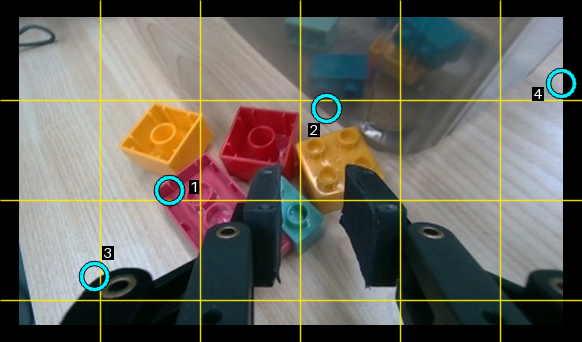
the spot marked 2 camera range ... 16 cm
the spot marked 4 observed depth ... 16 cm
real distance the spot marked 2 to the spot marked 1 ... 9 cm
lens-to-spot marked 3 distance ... 13 cm
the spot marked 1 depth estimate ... 13 cm
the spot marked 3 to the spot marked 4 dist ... 27 cm
